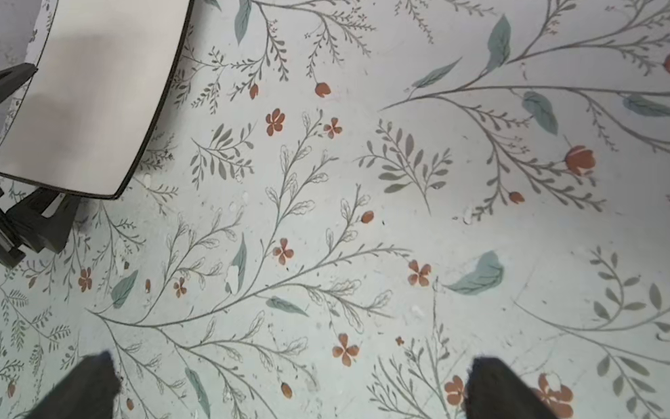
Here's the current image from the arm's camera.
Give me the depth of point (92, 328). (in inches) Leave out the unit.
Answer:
13.9
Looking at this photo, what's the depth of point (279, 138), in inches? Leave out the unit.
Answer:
11.5
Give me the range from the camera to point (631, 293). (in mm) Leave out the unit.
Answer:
199
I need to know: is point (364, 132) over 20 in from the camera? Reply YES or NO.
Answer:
NO.
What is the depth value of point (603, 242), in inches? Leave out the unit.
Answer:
8.1
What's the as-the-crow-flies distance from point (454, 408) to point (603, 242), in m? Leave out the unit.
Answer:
0.093
